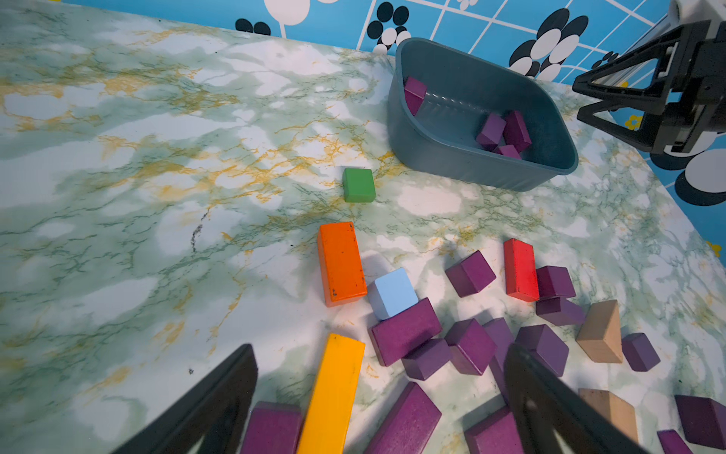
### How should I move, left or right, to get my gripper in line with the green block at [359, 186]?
Left, as far as I can tell.

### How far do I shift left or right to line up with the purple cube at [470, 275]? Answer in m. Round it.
Something like 0.09 metres right.

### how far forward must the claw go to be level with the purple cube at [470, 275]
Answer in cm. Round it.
That'd be 13 centimetres.

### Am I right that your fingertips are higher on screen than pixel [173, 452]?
Yes.

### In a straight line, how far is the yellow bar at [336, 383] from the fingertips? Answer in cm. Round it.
Close to 11 centimetres.

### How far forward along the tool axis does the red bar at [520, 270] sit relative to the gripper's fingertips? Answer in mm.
Looks like 161 millimetres.

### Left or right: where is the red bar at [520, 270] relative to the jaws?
Pretty sure it's right.

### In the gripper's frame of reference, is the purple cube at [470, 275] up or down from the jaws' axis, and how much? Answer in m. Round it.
Go 0.07 metres down.

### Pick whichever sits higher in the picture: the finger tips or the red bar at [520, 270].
In the picture, the red bar at [520, 270] appears higher than the finger tips.

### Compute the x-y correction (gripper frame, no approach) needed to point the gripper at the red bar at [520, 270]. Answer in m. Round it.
The gripper should go 0.16 metres right and 0.09 metres down.

